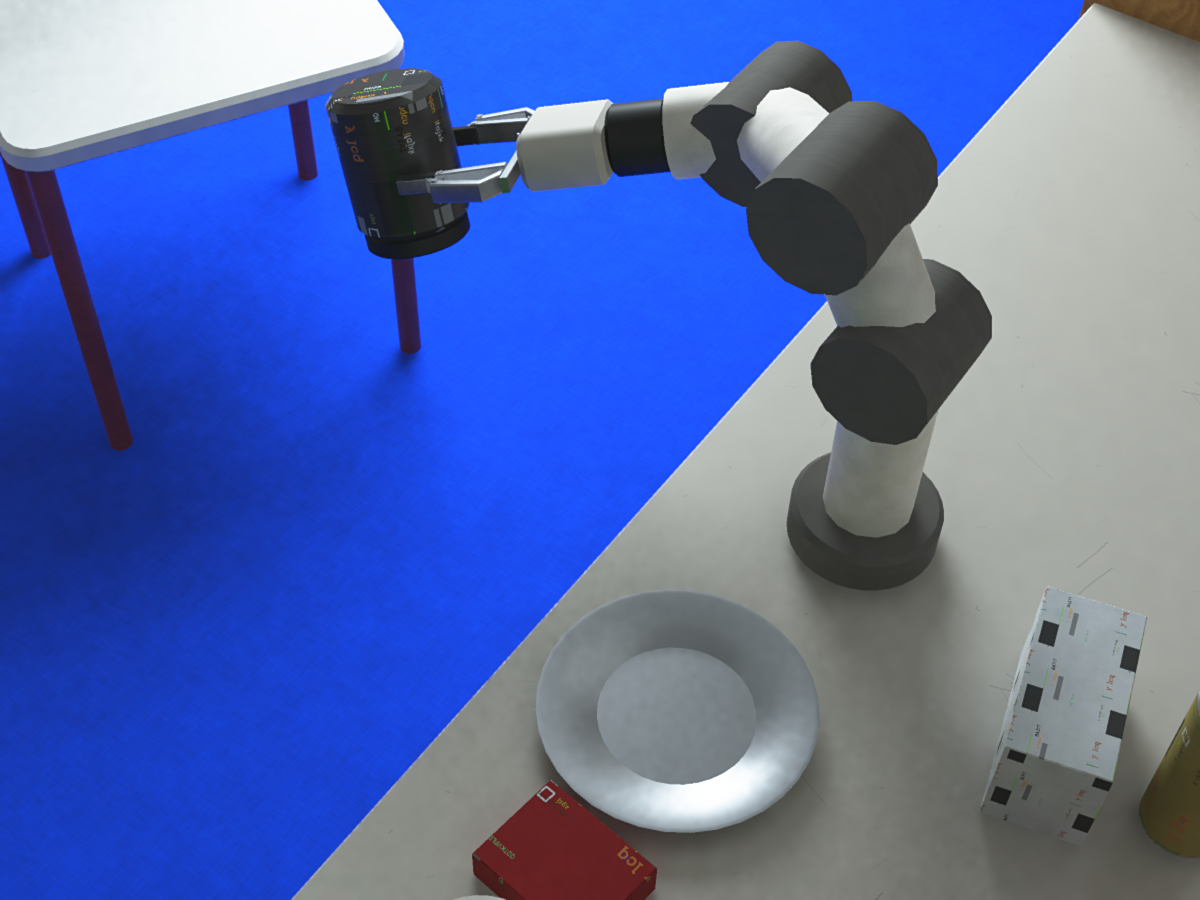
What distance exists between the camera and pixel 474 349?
7.028ft

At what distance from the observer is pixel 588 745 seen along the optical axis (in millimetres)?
1059

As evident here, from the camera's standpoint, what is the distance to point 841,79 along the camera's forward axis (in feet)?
3.760

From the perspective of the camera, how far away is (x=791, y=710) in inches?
42.33

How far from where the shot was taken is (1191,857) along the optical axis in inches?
40.17

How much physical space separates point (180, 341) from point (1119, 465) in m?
1.306

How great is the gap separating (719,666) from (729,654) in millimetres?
11

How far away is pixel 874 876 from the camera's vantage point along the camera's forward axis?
1.013m

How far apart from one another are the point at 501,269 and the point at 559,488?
0.392m

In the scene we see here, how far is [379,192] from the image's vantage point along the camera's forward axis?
119.0cm

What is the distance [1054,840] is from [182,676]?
3.511 ft

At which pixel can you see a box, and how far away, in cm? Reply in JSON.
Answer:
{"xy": [1065, 716], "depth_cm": 99.7}

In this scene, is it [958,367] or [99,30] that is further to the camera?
[99,30]

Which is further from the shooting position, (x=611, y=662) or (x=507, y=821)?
(x=611, y=662)

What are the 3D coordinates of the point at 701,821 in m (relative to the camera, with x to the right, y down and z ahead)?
(0.062, 0.228, 1.019)

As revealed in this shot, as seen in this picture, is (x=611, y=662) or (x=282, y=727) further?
(x=282, y=727)

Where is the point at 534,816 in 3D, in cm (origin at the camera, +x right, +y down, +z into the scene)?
(-4.0, 22.2, 100.4)

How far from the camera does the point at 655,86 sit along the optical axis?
251.4 centimetres
